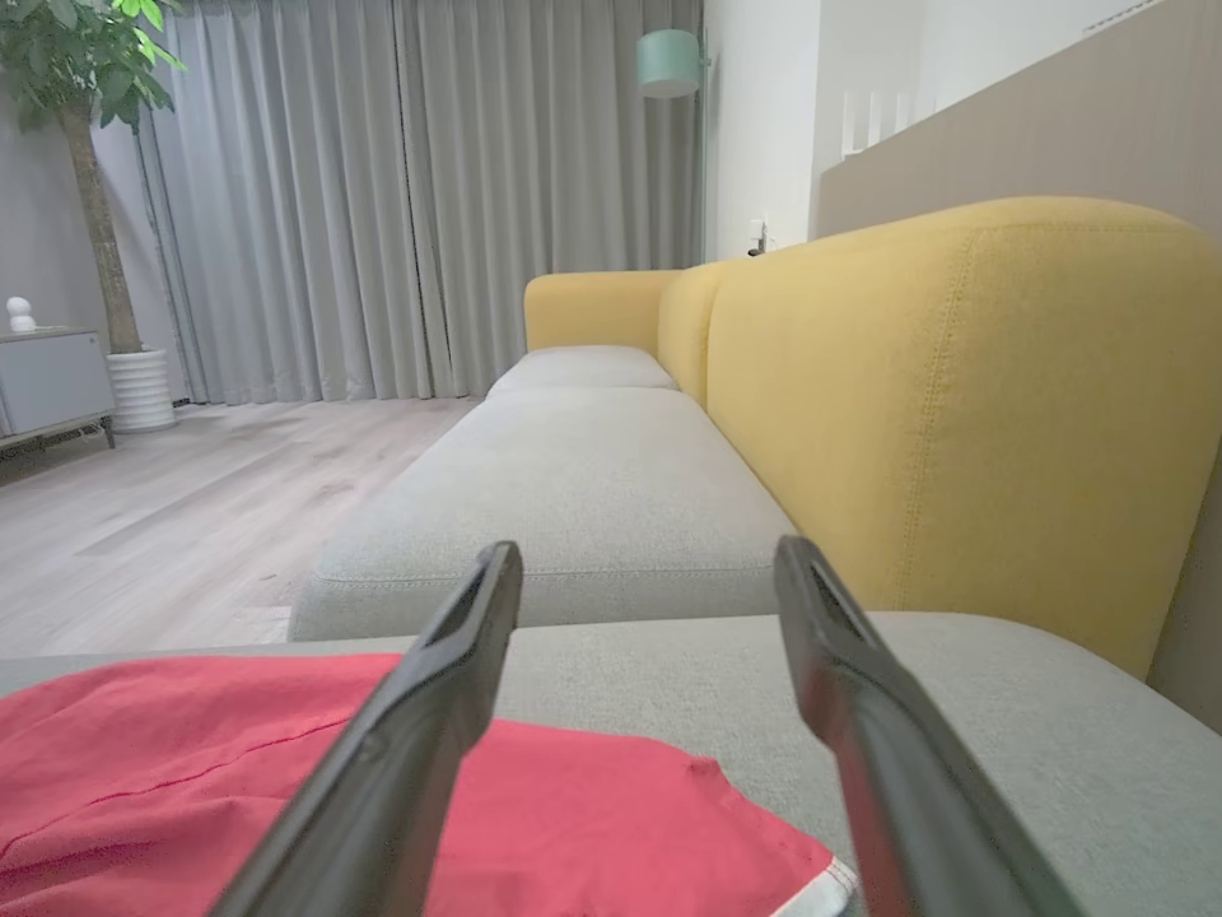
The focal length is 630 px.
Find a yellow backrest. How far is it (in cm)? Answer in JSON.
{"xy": [970, 354], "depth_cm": 51.8}
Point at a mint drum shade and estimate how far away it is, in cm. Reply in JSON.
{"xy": [670, 49], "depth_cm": 268.3}
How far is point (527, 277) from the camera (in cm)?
347.7
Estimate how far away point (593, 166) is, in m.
3.327
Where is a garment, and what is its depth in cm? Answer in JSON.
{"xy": [87, 800], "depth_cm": 22.1}
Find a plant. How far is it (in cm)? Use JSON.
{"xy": [70, 49], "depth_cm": 228.1}
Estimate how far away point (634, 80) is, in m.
3.219
